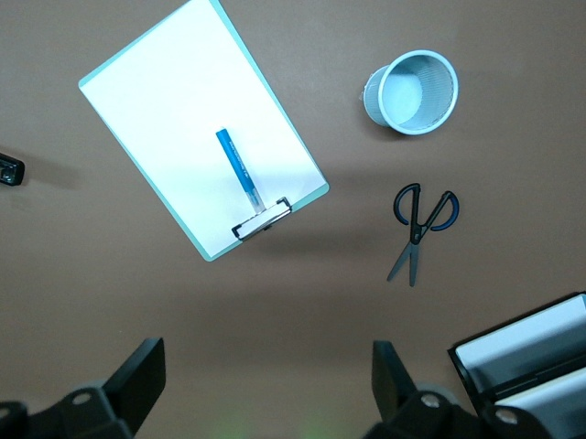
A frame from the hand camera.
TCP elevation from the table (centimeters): 37
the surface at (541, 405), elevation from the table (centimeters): 12
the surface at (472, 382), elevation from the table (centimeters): 5
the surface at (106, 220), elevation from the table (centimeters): 0
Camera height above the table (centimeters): 51
